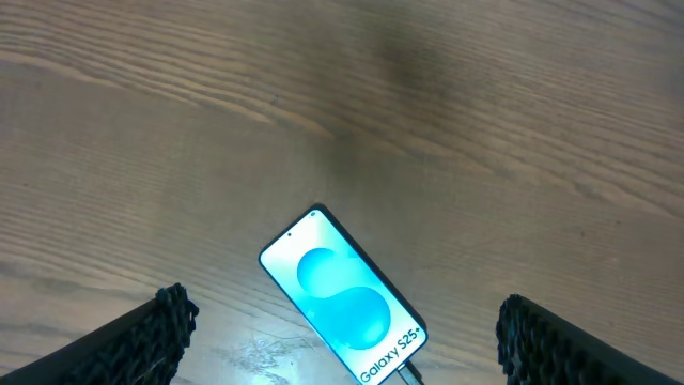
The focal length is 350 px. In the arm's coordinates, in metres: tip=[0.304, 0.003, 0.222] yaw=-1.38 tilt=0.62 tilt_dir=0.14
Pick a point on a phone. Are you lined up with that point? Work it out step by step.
Phone: pixel (359, 314)
Where the gripper would land if it went straight down: (334, 271)
Gap right in the picture ≈ 0.023 m
Gap up in the picture ≈ -0.039 m
Picture right, in the arm's axes = (cos(yaw), sin(yaw)) = (cos(-1.38), sin(-1.38)) = (0.190, -0.982)
Picture up, in the arm's axes = (-sin(yaw), cos(yaw)) = (0.982, 0.190)
Move = gap right × picture right + gap up × picture up = 0.023 × (0.190, -0.982) + (-0.039) × (0.982, 0.190) = (-0.034, -0.030) m
Target = tip + move = (0.304, 0.003) + (-0.034, -0.030) = (0.270, -0.027) m
Distance to move = √((-0.034)² + (-0.030)²) = 0.045 m
Lined up (within 0.02 m)? 0.045 ≥ 0.02, so no
